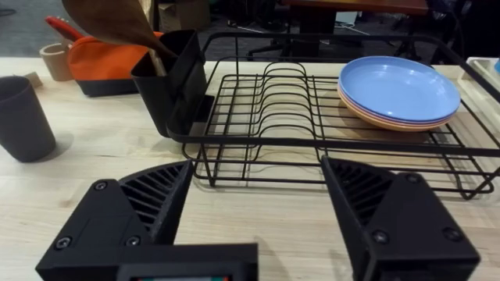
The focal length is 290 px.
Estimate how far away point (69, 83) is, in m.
0.58
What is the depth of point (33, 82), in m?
0.56
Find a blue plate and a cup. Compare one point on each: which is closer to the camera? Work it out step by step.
Blue plate: at (393, 85), depth: about 48.3 cm
Cup: at (26, 136), depth: about 37.9 cm
Depths: 37.9 < 48.3
Closer to the camera: cup
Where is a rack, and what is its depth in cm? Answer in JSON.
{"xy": [282, 122], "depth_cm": 46.5}
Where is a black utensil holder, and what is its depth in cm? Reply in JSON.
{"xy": [173, 93], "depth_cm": 34.8}
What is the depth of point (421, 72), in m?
0.48
